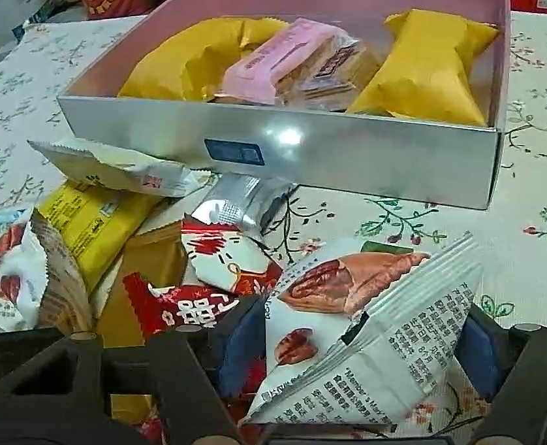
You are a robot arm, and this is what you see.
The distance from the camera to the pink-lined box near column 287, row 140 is 0.22 m.
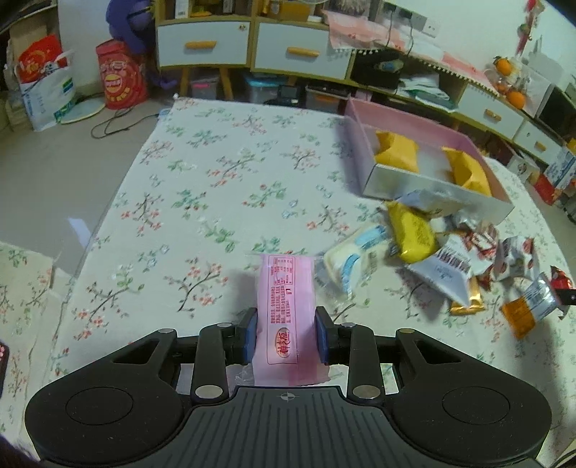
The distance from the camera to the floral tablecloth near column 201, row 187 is 0.28 m.
